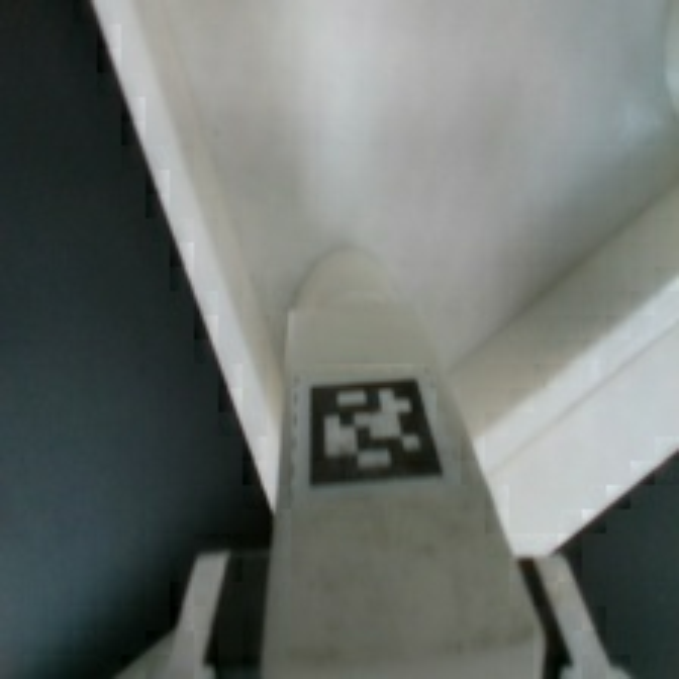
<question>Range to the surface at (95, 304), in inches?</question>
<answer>From the viewpoint of this photo, the surface at (95, 304) is 5.3 inches away.</answer>
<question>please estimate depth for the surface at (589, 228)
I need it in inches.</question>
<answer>Measured from the camera, the surface at (589, 228) is 5.5 inches away.</answer>
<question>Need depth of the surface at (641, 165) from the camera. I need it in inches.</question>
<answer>Seen from the camera, the surface at (641, 165) lies at a depth of 5.4 inches.</answer>
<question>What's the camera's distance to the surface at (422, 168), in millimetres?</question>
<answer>The surface at (422, 168) appears at a camera distance of 132 millimetres.</answer>
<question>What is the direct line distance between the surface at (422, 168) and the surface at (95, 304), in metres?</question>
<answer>The actual distance between the surface at (422, 168) and the surface at (95, 304) is close to 0.093 metres.</answer>
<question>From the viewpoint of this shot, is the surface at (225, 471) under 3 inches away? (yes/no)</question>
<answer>No.</answer>
